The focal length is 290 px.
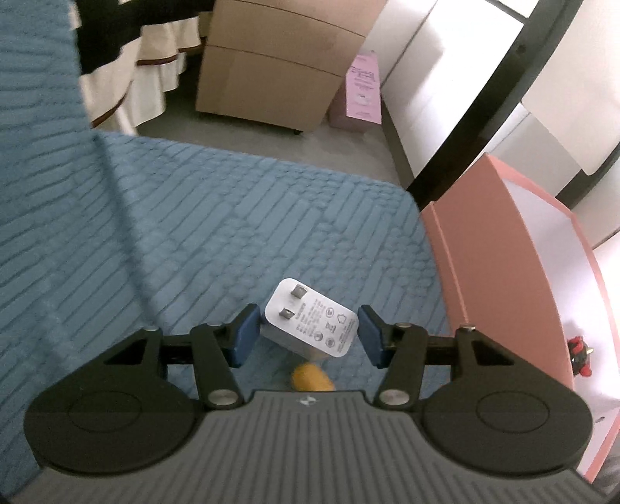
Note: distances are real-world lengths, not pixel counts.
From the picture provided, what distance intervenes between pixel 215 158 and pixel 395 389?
254mm

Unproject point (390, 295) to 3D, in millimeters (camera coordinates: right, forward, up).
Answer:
(72, 249, -46)

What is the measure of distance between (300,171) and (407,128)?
2.910 feet

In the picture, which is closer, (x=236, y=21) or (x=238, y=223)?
(x=238, y=223)

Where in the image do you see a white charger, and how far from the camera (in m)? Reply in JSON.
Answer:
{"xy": [310, 323], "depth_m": 0.143}

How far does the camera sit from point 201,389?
0.063 meters

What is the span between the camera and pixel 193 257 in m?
0.208

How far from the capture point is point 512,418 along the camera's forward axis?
0.043 meters

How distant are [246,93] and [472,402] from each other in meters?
0.885

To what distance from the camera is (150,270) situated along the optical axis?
0.184 metres

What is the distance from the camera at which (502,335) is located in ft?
0.639

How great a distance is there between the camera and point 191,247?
0.211m

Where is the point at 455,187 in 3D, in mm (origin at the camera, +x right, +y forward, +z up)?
(154, 275, 59)

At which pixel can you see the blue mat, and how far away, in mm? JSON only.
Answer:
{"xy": [193, 232], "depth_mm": 218}

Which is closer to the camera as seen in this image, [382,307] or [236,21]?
[382,307]

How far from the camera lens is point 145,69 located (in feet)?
1.333

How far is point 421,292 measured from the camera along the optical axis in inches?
10.31

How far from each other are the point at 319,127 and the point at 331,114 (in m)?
0.078

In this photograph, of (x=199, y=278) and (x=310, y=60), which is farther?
(x=310, y=60)
